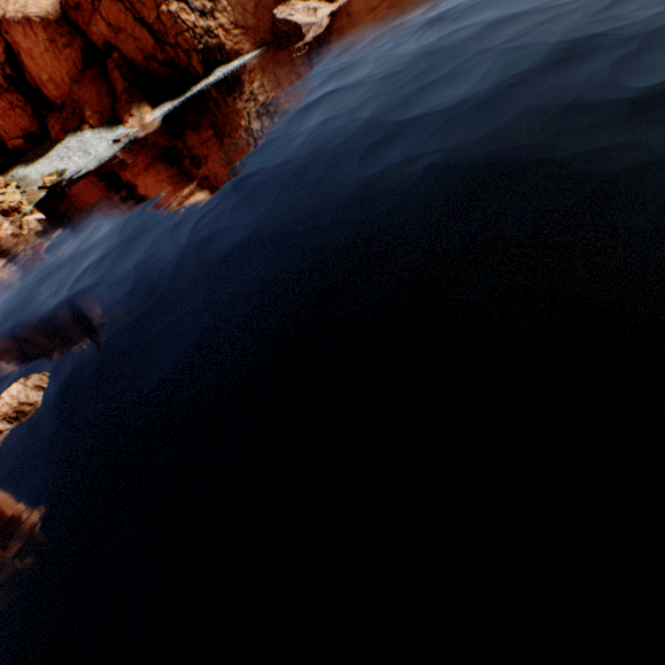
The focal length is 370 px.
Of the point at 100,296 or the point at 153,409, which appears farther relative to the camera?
the point at 100,296

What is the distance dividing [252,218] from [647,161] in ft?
49.9

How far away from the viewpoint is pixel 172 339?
14498 millimetres

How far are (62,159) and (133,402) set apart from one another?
5066 centimetres

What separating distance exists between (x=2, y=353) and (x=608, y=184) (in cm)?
2789

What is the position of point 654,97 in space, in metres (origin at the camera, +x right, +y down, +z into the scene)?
(10.72, -7.87, 11.77)

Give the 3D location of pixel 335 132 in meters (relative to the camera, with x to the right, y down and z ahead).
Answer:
(0.20, -11.37, 20.39)

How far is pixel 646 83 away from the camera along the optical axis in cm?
1233

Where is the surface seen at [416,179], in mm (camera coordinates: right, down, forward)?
(3346, -6132, 14381)

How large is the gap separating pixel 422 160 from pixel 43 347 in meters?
20.1

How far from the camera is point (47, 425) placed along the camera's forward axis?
46.9ft

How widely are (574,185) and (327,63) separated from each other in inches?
1065

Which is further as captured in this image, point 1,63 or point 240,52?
point 1,63

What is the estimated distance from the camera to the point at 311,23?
1655 inches

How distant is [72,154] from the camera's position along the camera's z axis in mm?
46948

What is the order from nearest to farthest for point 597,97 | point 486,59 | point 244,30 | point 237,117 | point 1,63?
point 597,97
point 486,59
point 237,117
point 244,30
point 1,63

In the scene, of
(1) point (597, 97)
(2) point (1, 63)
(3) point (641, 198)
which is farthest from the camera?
(2) point (1, 63)

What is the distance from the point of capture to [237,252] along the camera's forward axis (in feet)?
54.4

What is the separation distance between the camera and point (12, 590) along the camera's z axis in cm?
1029

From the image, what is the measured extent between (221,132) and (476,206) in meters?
25.5

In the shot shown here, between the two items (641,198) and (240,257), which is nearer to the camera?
(641,198)

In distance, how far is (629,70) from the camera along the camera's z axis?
517 inches

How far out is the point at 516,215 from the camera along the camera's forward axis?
11.1 meters
